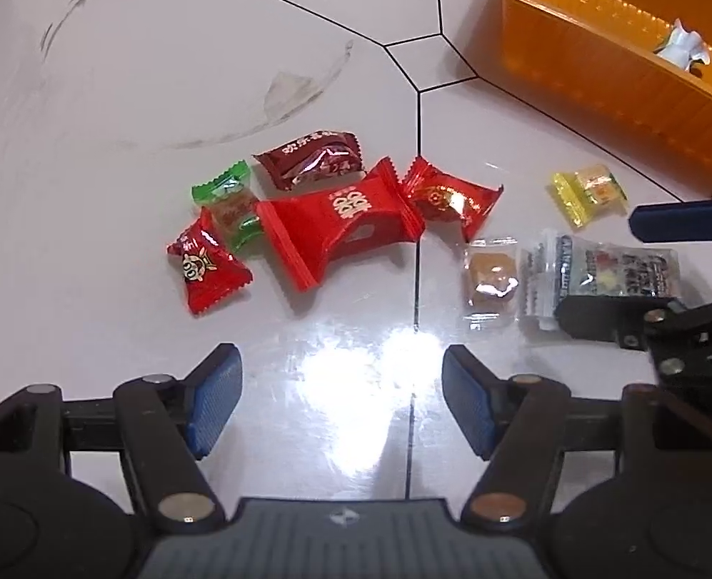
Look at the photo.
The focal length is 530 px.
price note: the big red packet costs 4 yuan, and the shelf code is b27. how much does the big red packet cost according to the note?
the big red packet costs 4 yuan.
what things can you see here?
wrapped snacks, an orange bin, gripper parts, tiled floor
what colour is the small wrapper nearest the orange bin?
yellow
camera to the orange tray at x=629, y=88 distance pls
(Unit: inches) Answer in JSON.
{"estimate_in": 10.8}
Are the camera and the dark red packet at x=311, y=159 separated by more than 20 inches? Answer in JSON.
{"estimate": false}
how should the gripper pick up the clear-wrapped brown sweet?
gently, without crushing it
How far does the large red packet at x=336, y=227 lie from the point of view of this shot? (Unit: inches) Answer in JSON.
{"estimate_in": 8.6}
